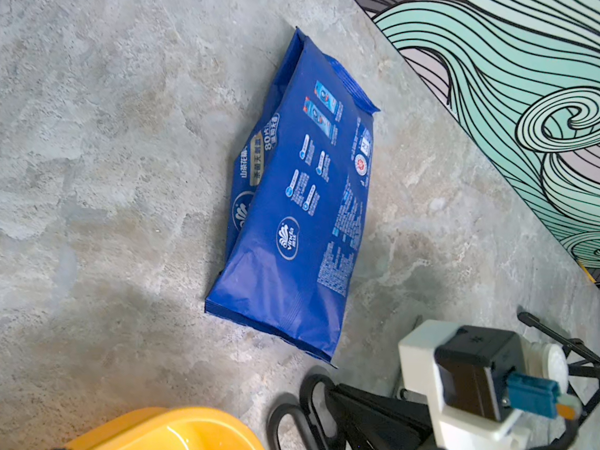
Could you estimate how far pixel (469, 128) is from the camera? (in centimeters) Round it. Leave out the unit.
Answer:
57
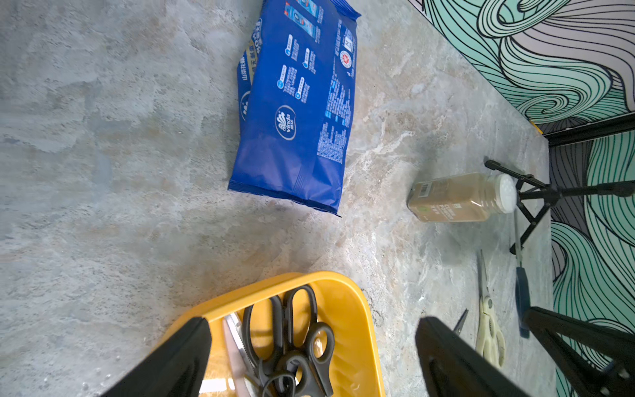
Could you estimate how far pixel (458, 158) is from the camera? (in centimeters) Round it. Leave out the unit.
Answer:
39
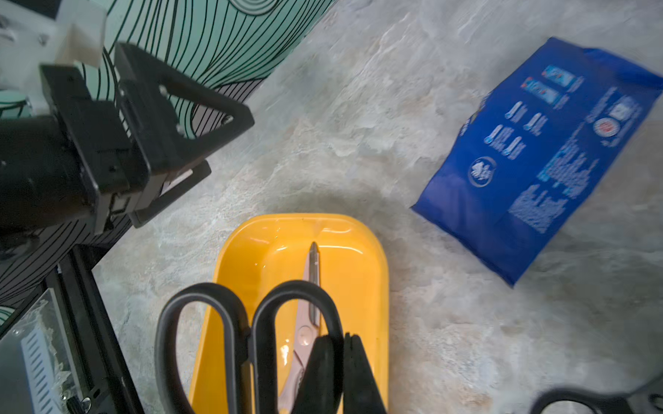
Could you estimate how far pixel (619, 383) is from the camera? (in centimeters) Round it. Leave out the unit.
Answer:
19
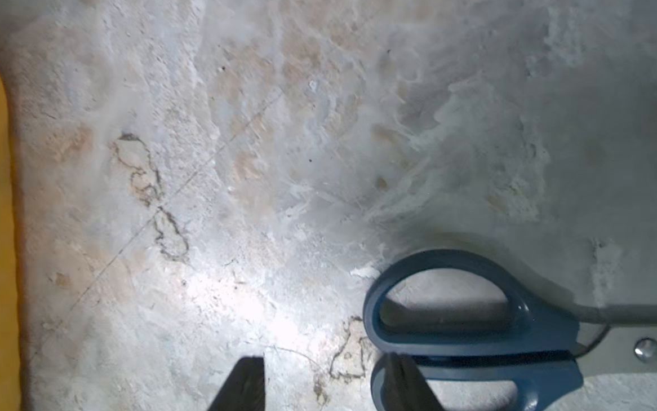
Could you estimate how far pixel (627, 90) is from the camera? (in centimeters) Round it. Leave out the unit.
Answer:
13
